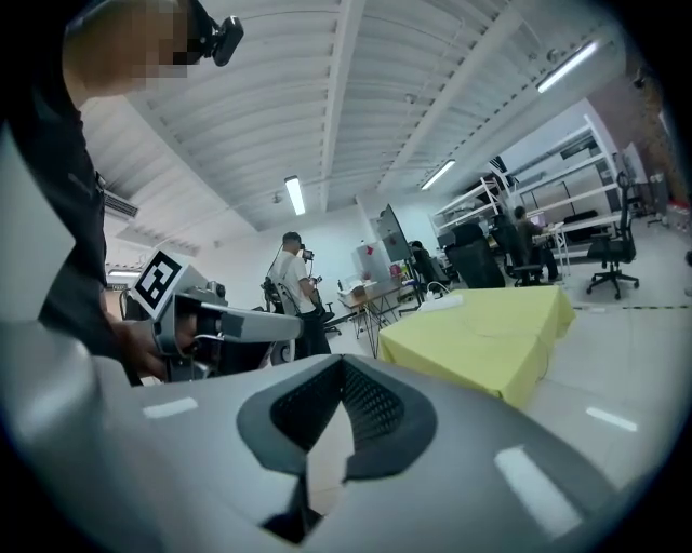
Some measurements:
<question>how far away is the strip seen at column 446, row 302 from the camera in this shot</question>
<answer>2.4 feet</answer>
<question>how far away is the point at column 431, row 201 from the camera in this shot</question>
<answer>14.1 feet</answer>
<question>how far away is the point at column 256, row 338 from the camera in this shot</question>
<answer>0.4 feet</answer>
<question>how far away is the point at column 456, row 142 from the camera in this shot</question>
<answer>7.9 feet</answer>
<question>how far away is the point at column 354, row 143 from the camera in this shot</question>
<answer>6.8 feet</answer>
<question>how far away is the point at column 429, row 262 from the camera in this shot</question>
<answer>7.4 feet</answer>
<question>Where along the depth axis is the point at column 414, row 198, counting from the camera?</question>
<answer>13.8 feet</answer>
